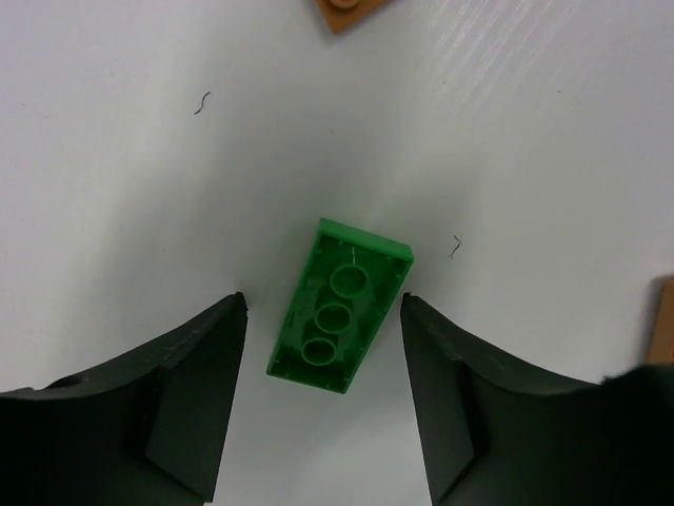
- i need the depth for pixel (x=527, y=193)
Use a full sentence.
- Relative to the camera, pixel (x=527, y=193) sits at a depth of 13.3 centimetres.
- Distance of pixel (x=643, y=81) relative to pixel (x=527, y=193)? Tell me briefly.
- Straight-line distance, pixel (x=527, y=193) to pixel (x=643, y=81): 4.3 centimetres.
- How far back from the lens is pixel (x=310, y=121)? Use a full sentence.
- The image puts pixel (x=310, y=121) at a depth of 12.2 centimetres.
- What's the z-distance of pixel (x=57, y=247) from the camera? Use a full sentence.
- Pixel (x=57, y=247) sits 14.1 centimetres from the camera.
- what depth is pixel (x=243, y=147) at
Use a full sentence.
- Along the camera's viewing axis, pixel (x=243, y=147) is 12.5 centimetres out.
